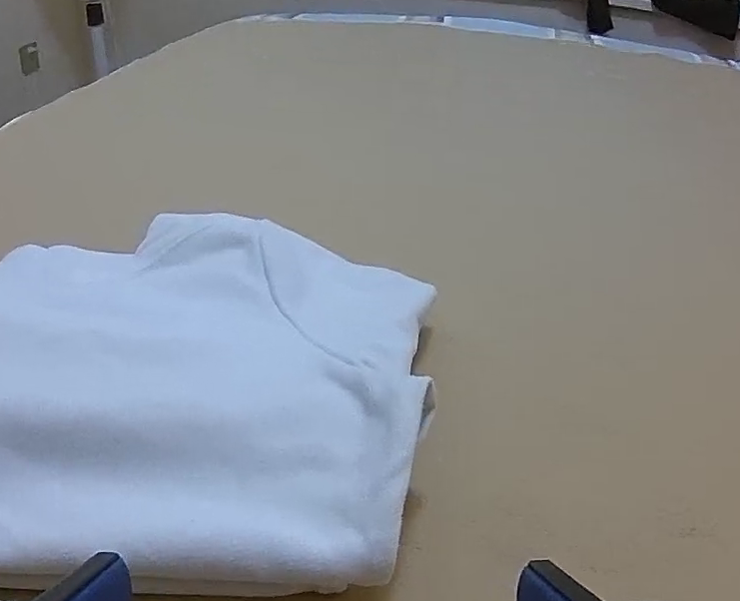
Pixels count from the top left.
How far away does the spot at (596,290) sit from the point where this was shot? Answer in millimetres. 486mm.
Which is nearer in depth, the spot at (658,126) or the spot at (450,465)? The spot at (450,465) is nearer the lens.
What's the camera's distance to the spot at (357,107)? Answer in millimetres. Looks like 849mm.
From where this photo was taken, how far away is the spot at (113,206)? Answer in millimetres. 604mm from the camera.
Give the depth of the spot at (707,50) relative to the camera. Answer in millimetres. I'd say 1740mm.
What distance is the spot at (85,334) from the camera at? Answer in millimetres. The spot at (85,334) sits about 342mm away.
